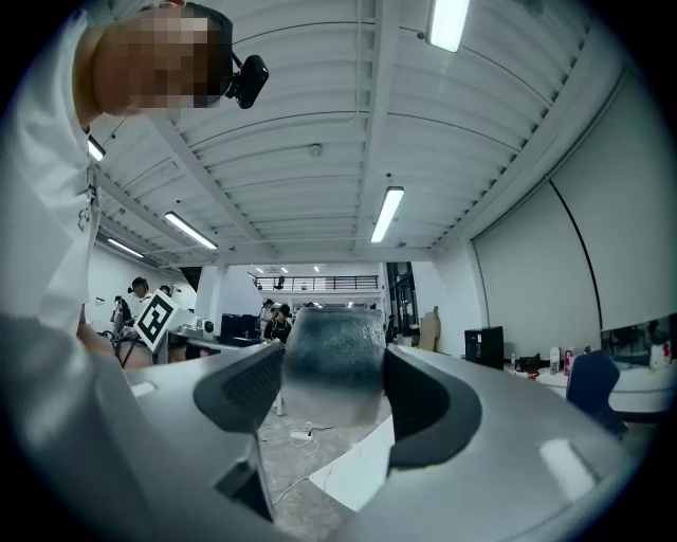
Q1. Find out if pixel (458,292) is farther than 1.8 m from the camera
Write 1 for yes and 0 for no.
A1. 1

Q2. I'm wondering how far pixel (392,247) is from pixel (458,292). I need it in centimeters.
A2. They're about 180.3 cm apart.

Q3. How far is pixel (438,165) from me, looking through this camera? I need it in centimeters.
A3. Its depth is about 156.1 cm.

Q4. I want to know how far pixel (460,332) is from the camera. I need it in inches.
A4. It's roughly 103.4 in from the lens.

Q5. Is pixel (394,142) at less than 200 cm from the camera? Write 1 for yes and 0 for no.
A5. 1

